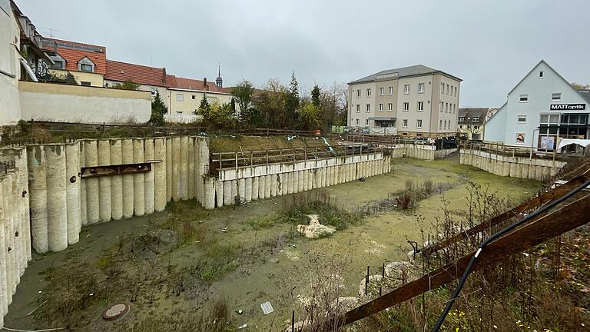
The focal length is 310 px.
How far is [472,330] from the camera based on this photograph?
4.89 meters

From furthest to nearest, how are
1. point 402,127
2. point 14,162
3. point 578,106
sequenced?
point 402,127, point 578,106, point 14,162

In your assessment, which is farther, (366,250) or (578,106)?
(578,106)

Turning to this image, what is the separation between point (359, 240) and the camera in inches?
481

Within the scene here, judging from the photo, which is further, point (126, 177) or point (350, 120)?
point (350, 120)

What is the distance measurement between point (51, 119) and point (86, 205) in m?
6.77

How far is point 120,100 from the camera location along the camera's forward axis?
18938mm

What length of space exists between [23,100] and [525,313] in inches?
848

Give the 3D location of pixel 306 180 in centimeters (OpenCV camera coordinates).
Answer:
(75, 96, 2070)

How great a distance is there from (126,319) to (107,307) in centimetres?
83

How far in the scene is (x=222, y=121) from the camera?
2420 centimetres

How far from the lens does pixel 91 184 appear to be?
530 inches

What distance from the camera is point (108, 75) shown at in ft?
107

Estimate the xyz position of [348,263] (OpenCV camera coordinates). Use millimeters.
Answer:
(1783, 3246, 10281)

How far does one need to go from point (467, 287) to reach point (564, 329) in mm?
1692

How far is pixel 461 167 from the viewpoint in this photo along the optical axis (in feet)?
98.8

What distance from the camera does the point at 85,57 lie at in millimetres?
30438

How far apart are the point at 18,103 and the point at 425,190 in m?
23.4

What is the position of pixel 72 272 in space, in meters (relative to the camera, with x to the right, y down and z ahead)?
(-6.97, 3.33, 9.64)

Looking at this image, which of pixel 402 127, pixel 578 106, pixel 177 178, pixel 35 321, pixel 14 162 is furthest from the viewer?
pixel 402 127

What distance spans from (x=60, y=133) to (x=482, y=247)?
18.1 metres

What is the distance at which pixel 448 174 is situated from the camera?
27453mm

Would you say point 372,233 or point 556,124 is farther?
point 556,124
